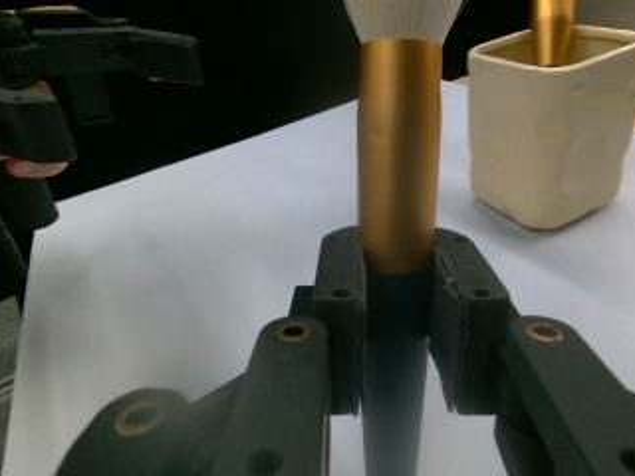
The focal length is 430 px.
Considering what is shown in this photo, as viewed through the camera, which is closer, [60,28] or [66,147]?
[66,147]

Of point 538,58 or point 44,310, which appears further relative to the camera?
point 44,310

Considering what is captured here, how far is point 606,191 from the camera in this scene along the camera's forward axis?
265 mm

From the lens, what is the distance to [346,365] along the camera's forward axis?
69mm

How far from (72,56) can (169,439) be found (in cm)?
23.5

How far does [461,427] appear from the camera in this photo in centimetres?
18.3

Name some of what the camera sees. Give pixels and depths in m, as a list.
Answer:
- cup (554, 119): 0.224 m

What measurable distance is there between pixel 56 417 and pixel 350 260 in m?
0.238

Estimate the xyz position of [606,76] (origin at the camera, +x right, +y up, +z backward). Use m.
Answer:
(0.155, 0.087, -0.217)

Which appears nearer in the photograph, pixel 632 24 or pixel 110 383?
pixel 110 383

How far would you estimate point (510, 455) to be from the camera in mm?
63

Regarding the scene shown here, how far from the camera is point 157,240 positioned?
37.1 cm

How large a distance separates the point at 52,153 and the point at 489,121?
0.231 m

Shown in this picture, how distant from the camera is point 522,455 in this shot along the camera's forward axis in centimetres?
5.9

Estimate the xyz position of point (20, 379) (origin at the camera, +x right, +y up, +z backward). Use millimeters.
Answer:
(-175, -84, -271)

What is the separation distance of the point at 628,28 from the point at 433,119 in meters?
1.598

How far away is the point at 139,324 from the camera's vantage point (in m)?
0.289

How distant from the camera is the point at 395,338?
8.5cm
